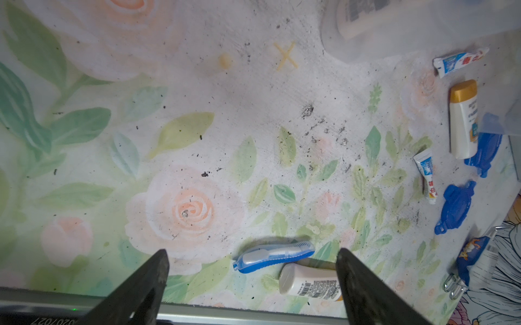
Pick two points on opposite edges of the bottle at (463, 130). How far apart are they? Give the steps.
True size ≈ 12.0 cm
Opposite edges: (462, 82), (464, 158)
Apparent size = √((464 − 462)² + (158 − 82)²) = 76 px
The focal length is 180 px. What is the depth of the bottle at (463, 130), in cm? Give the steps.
Distance from the camera = focal length × true size ÷ apparent size = 180 × 12.0 ÷ 76 = 28.4 cm
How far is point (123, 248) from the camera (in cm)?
16.8
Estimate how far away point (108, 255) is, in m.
0.165
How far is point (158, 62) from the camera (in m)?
0.147
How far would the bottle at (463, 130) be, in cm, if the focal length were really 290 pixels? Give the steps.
Distance from the camera = focal length × true size ÷ apparent size = 290 × 12.0 ÷ 76 = 45.8 cm
